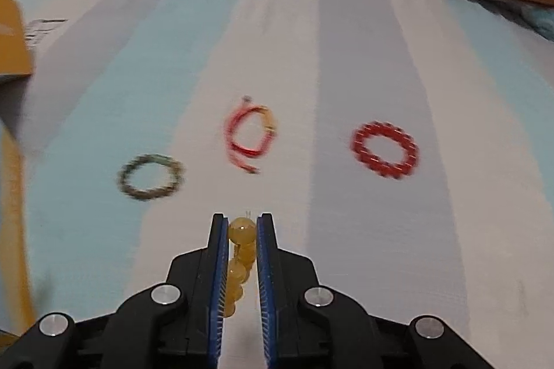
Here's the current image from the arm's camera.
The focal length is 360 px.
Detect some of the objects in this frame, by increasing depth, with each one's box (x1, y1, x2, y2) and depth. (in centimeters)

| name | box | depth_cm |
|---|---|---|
| red bead bracelet | [350, 122, 419, 179] | 35.4 |
| red string bracelet | [225, 96, 277, 174] | 36.5 |

